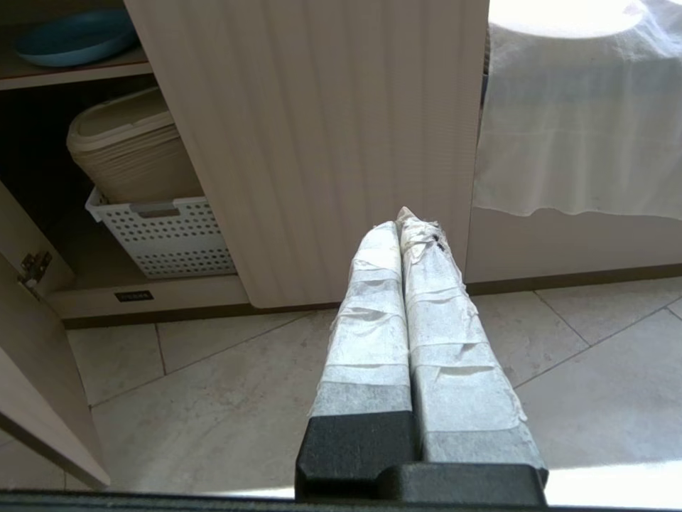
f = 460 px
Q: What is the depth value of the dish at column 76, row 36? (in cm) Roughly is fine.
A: About 79 cm.
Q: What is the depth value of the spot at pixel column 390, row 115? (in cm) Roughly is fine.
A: About 61 cm.
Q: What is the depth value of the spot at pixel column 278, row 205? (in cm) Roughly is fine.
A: About 72 cm.
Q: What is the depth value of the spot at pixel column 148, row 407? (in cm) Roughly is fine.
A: About 83 cm.
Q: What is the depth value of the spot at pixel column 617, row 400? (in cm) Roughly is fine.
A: About 71 cm.
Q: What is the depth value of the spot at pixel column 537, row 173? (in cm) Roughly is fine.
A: About 67 cm.
